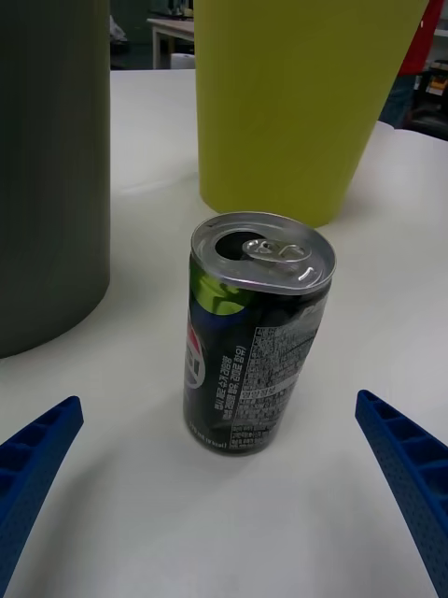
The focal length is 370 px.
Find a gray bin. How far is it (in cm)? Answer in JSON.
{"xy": [50, 168], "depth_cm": 16.4}
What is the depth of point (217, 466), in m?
0.17
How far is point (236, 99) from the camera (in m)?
0.29
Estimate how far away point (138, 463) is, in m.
0.17
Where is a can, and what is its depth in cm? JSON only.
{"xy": [255, 332], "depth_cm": 12.3}
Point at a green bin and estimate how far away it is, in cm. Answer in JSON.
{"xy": [300, 103], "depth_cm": 27.7}
